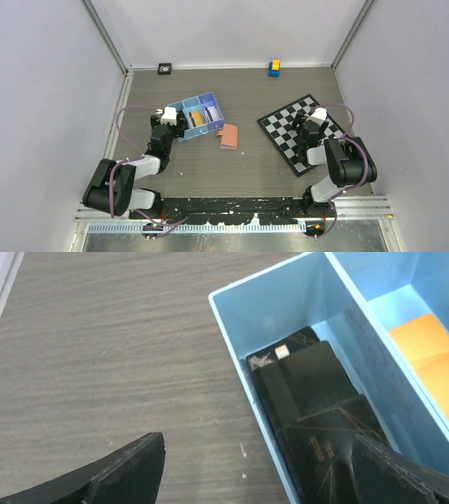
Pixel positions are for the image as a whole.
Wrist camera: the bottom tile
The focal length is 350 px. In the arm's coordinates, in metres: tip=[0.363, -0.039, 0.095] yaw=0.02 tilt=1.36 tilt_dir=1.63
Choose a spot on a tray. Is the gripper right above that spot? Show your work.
Tray: at (277, 276)
Where the gripper would land: (280, 487)
Gap right in the picture ≈ 0.010 m
Gap up in the picture ≈ 0.109 m
Picture right, in the arm's axes = (cos(yaw), sin(yaw)) = (cos(0.02), sin(0.02)) = (1.000, 0.020)
Picture up, in the arm's axes = (-sin(yaw), cos(yaw)) = (-0.020, 1.000)
Move = gap right × picture right + gap up × picture up = 0.010 × (1.000, 0.020) + 0.109 × (-0.020, 1.000) = (0.008, 0.109) m
New position = tip + move = (0.363, -0.039) + (0.008, 0.109) = (0.371, 0.070) m
Length of the move = √(0.008² + 0.109²) = 0.109 m
Lined up (within 0.02 m)? 0.109 ≥ 0.02, so no
